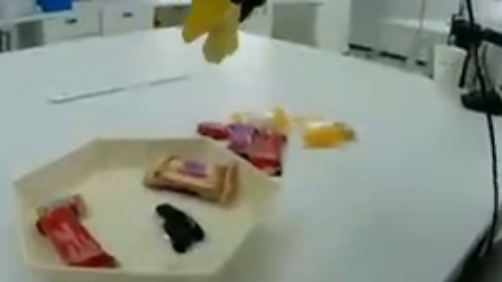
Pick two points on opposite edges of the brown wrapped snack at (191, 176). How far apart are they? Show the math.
Actual span ≈ 7.8 cm
Edges: (153, 169), (237, 186)
Span in the image = √((237 - 153)² + (186 - 169)²) = 86 px
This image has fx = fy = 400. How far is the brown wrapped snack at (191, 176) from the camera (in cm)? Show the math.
Distance from the camera = focal length · actual span / span in the image = 400 · 7.8 / 86 = 36.3 cm
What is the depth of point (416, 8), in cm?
409.2
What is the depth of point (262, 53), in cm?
95.8
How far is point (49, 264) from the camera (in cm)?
24.5
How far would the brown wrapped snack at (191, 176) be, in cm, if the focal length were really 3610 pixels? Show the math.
Distance from the camera = focal length · actual span / span in the image = 3610 · 7.8 / 86 = 327.4 cm
